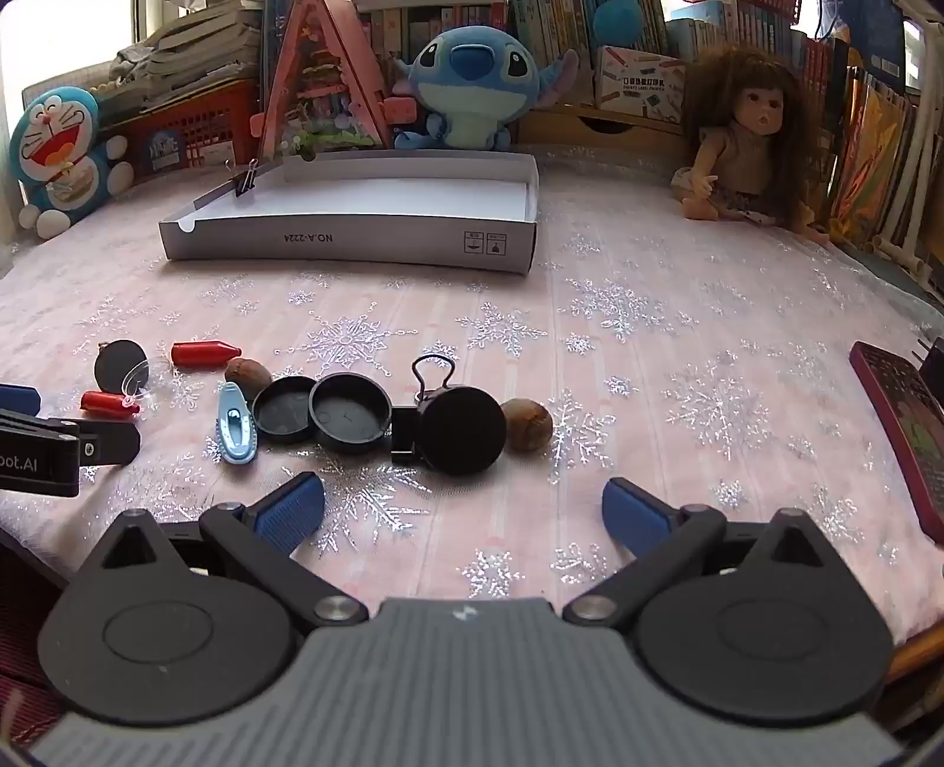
Question: If the red crayon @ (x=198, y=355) were pushed sideways until it fit snugly against the blue plush toy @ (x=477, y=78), which way would it travel in the photo, right or left?
Answer: Right.

Question: If the red crayon were pushed sideways toward the image's middle, would it go left or right?
Answer: Right.

Question: In a 1x2 grid whose cells are indexed by increasing x, which cell contains the doll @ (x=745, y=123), column 1 or column 0?
Answer: Column 1.

Question: For someone opposite the camera, to bring the doll closer to the black round disc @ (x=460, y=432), should I say move it to your left or right?
Answer: Right.

Question: If each object's y is its pixel distance from the top edge of the image, which is farther from zero, the red crayon or the blue plush toy?
Answer: The red crayon.

